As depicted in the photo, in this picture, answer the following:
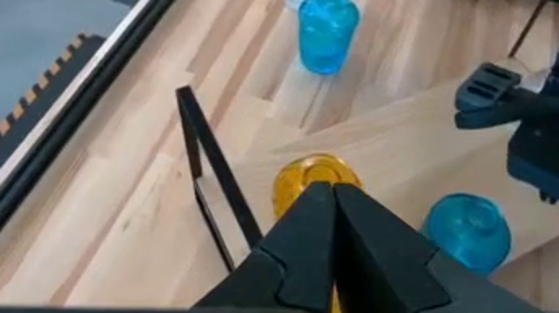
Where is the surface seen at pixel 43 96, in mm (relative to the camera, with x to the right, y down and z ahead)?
(-751, -193, 1671)

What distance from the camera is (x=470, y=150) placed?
0.543 meters

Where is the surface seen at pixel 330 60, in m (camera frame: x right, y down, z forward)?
(0.062, -0.116, 0.627)

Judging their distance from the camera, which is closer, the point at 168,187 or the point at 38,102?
the point at 168,187

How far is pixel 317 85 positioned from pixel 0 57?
59.82 inches

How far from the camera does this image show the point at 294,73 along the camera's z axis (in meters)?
0.646

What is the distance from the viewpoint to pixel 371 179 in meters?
0.518

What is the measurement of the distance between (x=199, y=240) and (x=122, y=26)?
0.307 m

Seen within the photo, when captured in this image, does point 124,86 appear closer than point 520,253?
No

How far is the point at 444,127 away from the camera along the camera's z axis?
1.825 feet

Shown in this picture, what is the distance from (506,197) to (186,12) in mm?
457

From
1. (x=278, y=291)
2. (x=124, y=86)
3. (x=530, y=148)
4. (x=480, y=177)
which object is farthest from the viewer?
(x=124, y=86)

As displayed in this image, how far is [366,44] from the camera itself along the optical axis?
68.0cm

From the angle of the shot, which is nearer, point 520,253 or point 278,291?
point 278,291

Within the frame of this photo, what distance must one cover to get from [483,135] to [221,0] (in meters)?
0.387

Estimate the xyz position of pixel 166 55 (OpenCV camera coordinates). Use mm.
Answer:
(-141, -127, 653)

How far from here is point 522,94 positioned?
1.359 ft

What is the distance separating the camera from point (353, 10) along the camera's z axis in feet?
1.933

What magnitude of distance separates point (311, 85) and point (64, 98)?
28.5 cm

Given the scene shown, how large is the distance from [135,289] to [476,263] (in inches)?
11.79

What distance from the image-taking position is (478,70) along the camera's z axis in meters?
0.434

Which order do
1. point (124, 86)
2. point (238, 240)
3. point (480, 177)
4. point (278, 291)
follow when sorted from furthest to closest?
point (124, 86), point (480, 177), point (238, 240), point (278, 291)

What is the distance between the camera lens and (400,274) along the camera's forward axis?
2.68 inches
